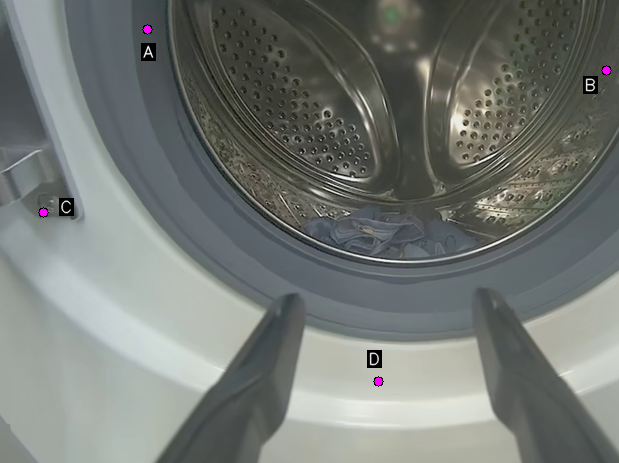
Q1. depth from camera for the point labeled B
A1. About 45.6 centimeters.

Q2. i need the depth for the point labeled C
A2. The depth is 27.0 centimeters.

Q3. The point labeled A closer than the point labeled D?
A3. Yes.

